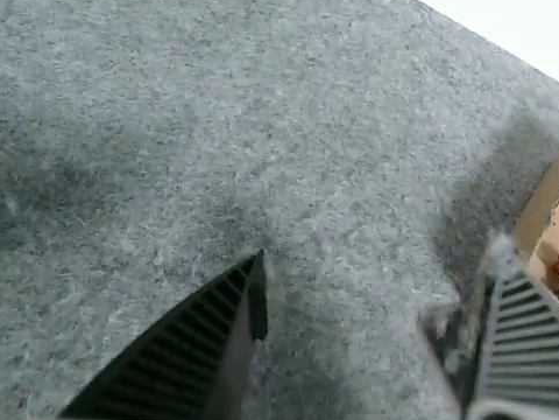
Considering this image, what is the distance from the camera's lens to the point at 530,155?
36.2 centimetres

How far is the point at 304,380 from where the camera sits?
242 mm

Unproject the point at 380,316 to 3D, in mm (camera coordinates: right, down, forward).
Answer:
(51, 54, 268)

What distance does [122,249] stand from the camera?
0.803ft

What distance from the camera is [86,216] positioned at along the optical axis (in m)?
0.246

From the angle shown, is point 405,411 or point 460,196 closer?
point 405,411

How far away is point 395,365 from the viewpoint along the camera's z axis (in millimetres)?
258

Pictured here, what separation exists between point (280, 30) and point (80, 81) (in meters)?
0.131

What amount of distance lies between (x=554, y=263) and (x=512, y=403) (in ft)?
0.875

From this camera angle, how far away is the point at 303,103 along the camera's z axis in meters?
0.317

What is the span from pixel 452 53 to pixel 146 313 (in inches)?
11.44

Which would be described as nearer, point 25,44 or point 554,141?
point 25,44

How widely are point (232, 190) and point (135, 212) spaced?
0.050 metres

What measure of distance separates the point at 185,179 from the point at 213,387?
0.186 meters

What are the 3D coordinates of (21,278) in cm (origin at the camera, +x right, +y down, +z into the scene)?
(-10.7, 2.8, 22.5)

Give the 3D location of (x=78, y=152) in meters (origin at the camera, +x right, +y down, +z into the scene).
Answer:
(-0.097, -0.028, 0.258)

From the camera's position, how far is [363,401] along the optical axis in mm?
246

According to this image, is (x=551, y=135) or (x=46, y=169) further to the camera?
(x=551, y=135)

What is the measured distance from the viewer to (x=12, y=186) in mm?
240

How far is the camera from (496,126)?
365 mm
